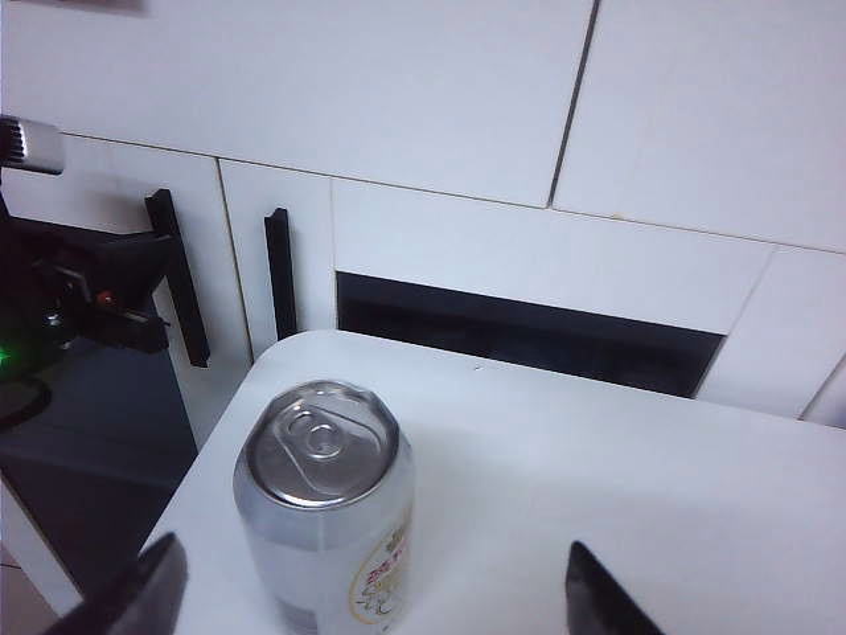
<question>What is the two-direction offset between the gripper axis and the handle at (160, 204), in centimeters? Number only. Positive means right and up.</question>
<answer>(-16.7, -5.7)</answer>
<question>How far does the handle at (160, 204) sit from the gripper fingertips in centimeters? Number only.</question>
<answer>34.3</answer>
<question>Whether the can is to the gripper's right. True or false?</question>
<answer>False.</answer>
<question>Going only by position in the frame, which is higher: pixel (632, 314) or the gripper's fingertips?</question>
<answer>Pixel (632, 314).</answer>
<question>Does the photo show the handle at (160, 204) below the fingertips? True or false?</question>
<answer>False.</answer>
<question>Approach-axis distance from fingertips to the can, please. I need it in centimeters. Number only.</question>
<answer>8.1</answer>
